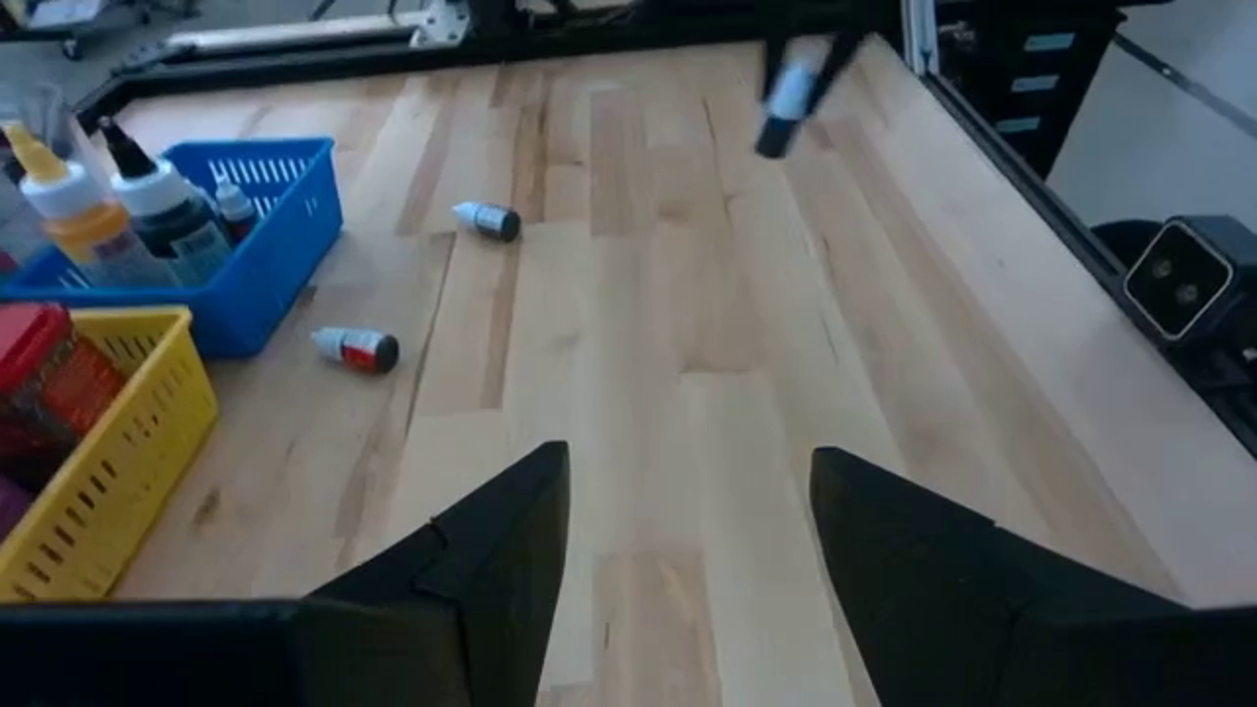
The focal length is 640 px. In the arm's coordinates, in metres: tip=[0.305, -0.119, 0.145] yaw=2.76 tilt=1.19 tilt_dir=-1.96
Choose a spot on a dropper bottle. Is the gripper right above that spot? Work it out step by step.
Dropper bottle: pixel (85, 218)
Going straight down, the gripper lands: below the picture
Error right in the picture: about -0.274 m
Error up in the picture: about 0.203 m
Picture right, in the arm's axes = (cos(yaw), sin(yaw)) = (cos(2.76), sin(2.76)) = (-0.928, 0.372)
Picture up, in the arm's axes = (-sin(yaw), cos(yaw)) = (-0.372, -0.928)
Move = error right * picture right + error up * picture up = -0.274 * (-0.928, 0.372) + 0.203 * (-0.372, -0.928) = (0.179, -0.290) m
Target = tip + move = (0.305, -0.119) + (0.179, -0.290) = (0.484, -0.409) m
Length of the move = sqrt(0.179^2 + (-0.290)^2) = 0.341 m
Lined up (within 0.02 m)? 0.341 >= 0.02, so no
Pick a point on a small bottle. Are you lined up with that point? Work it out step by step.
Small bottle: pixel (486, 217)
Going straight down, the gripper lands: below the picture
Error right in the picture: about -0.103 m
Error up in the picture: about 0.286 m
Picture right, in the arm's axes = (cos(yaw), sin(yaw)) = (cos(2.76), sin(2.76)) = (-0.928, 0.372)
Picture up, in the arm's axes = (-sin(yaw), cos(yaw)) = (-0.372, -0.928)
Move = error right * picture right + error up * picture up = -0.103 * (-0.928, 0.372) + 0.286 * (-0.372, -0.928) = (-0.011, -0.304) m
Target = tip + move = (0.305, -0.119) + (-0.011, -0.304) = (0.294, -0.423) m
Length of the move = sqrt((-0.011)^2 + (-0.304)^2) = 0.304 m
Lined up (within 0.02 m)? 0.304 >= 0.02, so no
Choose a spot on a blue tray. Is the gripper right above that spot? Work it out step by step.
Blue tray: pixel (268, 287)
Going straight down, the gripper lands: below the picture
Error right in the picture: about -0.210 m
Error up in the picture: about 0.215 m
Picture right, in the arm's axes = (cos(yaw), sin(yaw)) = (cos(2.76), sin(2.76)) = (-0.928, 0.372)
Picture up, in the arm's axes = (-sin(yaw), cos(yaw)) = (-0.372, -0.928)
Move = error right * picture right + error up * picture up = -0.210 * (-0.928, 0.372) + 0.215 * (-0.372, -0.928) = (0.115, -0.278) m
Target = tip + move = (0.305, -0.119) + (0.115, -0.278) = (0.420, -0.397) m
Length of the move = sqrt(0.115^2 + (-0.278)^2) = 0.301 m
Lined up (within 0.02 m)? 0.301 >= 0.02, so no
